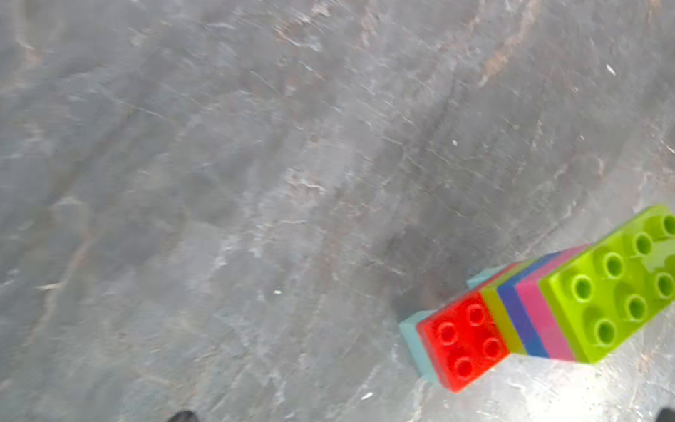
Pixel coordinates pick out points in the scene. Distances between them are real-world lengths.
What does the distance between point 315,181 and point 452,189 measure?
85mm

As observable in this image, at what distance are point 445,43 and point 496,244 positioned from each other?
0.13 metres

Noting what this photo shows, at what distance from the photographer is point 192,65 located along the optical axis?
0.974 feet

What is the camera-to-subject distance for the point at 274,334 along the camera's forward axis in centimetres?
27.5

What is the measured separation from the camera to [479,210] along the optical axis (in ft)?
0.97

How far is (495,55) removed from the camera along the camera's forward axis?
317 mm

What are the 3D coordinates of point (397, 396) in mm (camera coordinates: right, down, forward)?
(36, 95, 274)

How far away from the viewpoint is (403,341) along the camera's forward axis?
0.28 metres

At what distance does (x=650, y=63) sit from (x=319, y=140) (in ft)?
0.87

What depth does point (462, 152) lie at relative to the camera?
0.30 meters

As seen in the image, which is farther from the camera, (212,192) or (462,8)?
(462,8)

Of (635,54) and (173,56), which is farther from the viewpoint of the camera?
(635,54)

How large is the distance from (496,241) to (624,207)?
4.00 inches

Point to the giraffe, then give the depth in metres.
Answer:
(552, 304), 0.168 metres

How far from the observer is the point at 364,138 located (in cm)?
29.8

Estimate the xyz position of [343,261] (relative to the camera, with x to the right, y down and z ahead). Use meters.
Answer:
(0.006, 0.026, 0.284)

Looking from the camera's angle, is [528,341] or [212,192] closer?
[528,341]

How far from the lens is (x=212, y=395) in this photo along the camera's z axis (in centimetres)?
26.8
